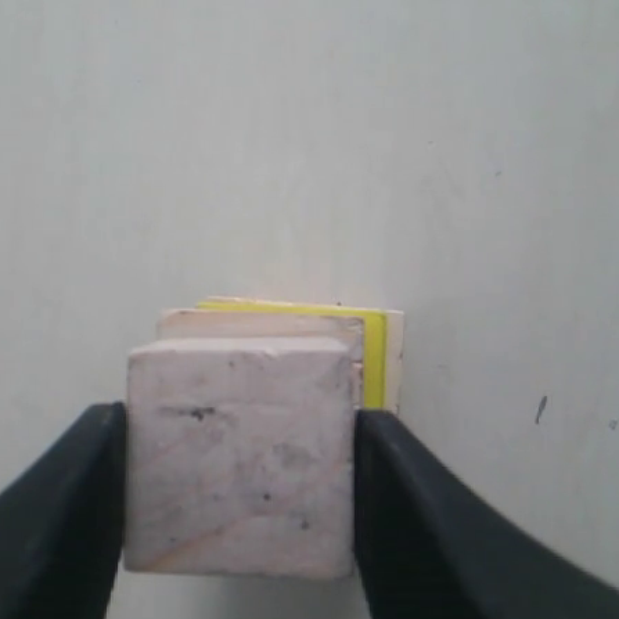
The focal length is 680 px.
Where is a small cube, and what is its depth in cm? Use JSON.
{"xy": [219, 479], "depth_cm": 9.0}
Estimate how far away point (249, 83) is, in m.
0.36
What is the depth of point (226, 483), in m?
0.09
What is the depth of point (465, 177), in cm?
34.2
